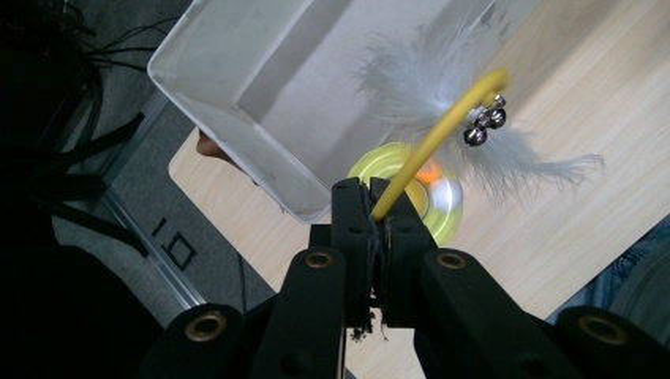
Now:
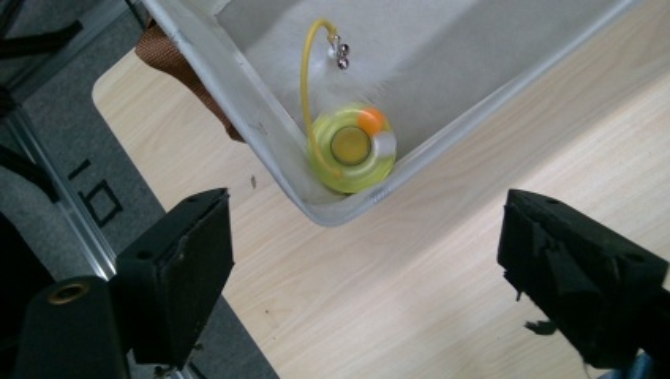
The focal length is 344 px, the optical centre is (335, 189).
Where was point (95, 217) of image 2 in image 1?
[177, 263]
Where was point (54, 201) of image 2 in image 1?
[145, 256]
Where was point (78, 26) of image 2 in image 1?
[141, 115]
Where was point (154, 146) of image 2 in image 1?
[213, 197]
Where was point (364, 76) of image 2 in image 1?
[341, 121]
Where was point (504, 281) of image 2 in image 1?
[472, 246]
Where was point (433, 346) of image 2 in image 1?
hidden
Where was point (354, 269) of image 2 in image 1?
hidden
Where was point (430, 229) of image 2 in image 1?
hidden
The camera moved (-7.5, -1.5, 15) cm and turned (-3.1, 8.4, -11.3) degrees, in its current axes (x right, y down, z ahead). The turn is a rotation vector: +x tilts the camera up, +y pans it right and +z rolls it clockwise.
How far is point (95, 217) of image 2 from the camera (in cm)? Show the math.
Match in image 1: (177, 263)
Lens distortion: small
Without the rotation = (177, 263) rotated by (3.1, -8.4, 11.3) degrees = (102, 209)
Parallax in y = 209 - 217 = -8 px, too small to triangulate
Estimated depth ≈ 111.3 cm
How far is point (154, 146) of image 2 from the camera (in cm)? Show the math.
Match in image 1: (213, 197)
Lens distortion: small
Without the rotation = (213, 197) rotated by (3.1, -8.4, 11.3) degrees = (155, 147)
Parallax in x = 155 - 154 = 1 px, too small to triangulate
Estimated depth ≈ 41.2 cm
